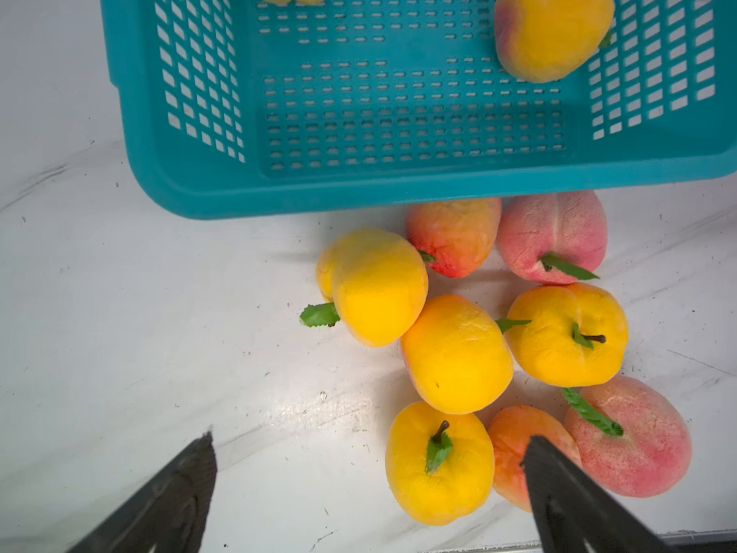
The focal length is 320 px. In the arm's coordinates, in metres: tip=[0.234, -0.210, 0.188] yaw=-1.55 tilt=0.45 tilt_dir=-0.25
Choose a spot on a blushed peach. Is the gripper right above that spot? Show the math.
Blushed peach: at (449, 228)
Going straight down, the gripper lands at: (332, 325)
Gap right in the picture: about 0.073 m
Gap up in the picture: about 0.070 m
Picture right, in the arm's axes = (cos(yaw), sin(yaw)) = (cos(-1.55), sin(-1.55)) = (0.021, -1.000)
Picture up, in the arm's axes = (-sin(yaw), cos(yaw)) = (1.000, 0.021)
Move = gap right * picture right + gap up * picture up = 0.073 * (0.021, -1.000) + 0.070 * (1.000, 0.021) = (0.072, -0.072) m
New position = tip + move = (0.234, -0.210) + (0.072, -0.072) = (0.306, -0.282) m
Length of the move = sqrt(0.072^2 + (-0.072)^2) = 0.102 m
Lined up (within 0.02 m)? 0.102 >= 0.02, so no
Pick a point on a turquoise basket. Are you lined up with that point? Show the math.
Turquoise basket: at (351, 102)
Going straight down, the gripper lands at: (332, 325)
Gap right in the picture: about 0.018 m
Gap up in the picture: about 0.172 m
Picture right, in the arm's axes = (cos(yaw), sin(yaw)) = (cos(-1.55), sin(-1.55)) = (0.021, -1.000)
Picture up, in the arm's axes = (-sin(yaw), cos(yaw)) = (1.000, 0.021)
Move = gap right * picture right + gap up * picture up = 0.018 * (0.021, -1.000) + 0.172 * (1.000, 0.021) = (0.172, -0.014) m
New position = tip + move = (0.234, -0.210) + (0.172, -0.014) = (0.406, -0.224) m
Length of the move = sqrt(0.172^2 + (-0.014)^2) = 0.173 m
Lined up (within 0.02 m)? 0.173 >= 0.02, so no
